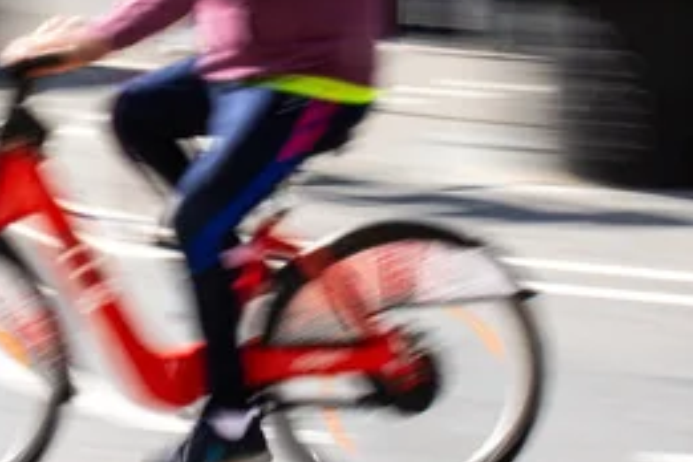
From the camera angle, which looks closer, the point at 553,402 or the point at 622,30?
the point at 553,402

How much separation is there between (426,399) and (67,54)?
1108 mm

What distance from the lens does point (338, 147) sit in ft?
16.9

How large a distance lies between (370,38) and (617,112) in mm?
4973

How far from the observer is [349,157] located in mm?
10884

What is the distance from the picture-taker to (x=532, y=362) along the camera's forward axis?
17.6 ft

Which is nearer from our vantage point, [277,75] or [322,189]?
[277,75]

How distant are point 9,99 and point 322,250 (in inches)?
28.9

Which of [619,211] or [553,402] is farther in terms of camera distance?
[619,211]

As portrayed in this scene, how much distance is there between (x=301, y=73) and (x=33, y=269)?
73 centimetres

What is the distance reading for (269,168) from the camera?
499 cm

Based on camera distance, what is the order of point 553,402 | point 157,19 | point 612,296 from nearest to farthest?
point 157,19
point 553,402
point 612,296

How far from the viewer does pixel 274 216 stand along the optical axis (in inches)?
202

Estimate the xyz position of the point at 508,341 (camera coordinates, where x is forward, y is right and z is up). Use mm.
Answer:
(5352, 354, -241)

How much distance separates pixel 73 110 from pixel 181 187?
24.3ft

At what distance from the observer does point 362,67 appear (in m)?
5.01

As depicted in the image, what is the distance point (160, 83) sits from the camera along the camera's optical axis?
16.7 ft

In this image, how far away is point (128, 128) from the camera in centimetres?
509

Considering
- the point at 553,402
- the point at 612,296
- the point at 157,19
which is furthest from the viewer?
the point at 612,296

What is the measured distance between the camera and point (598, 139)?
9.98 m

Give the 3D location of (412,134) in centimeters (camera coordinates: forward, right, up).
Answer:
(1172, 32, 47)

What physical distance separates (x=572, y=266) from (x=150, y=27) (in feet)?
12.4

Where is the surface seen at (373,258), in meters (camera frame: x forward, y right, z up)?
(5.14, 0.06, -0.06)
